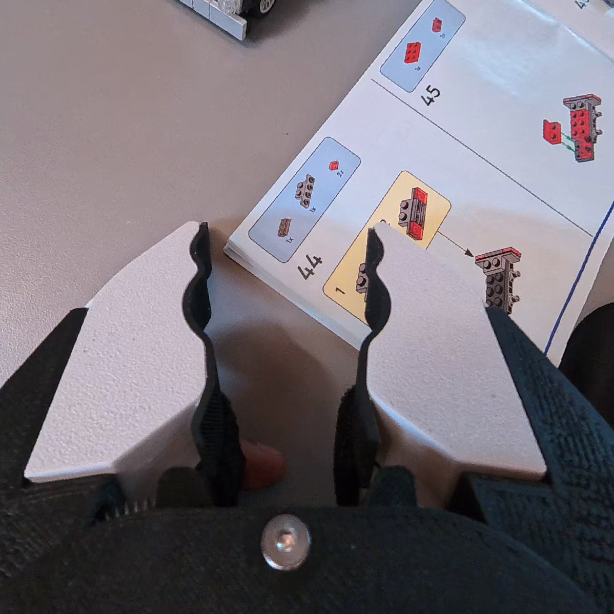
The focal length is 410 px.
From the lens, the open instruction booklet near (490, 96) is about 17.9 centimetres away.
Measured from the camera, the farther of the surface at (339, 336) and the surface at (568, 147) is the surface at (568, 147).
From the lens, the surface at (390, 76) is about 16.9 centimetres away.
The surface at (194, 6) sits 14.9 centimetres from the camera.
